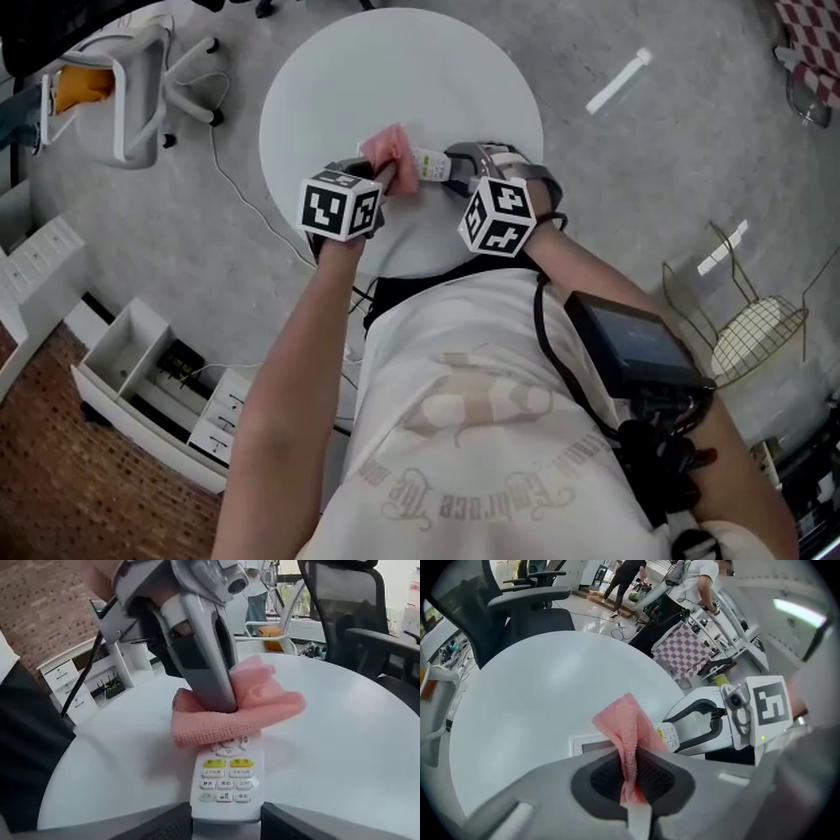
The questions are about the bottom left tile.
### Measure the width of the white remote control @ column 228, row 774 from the image.
51 millimeters

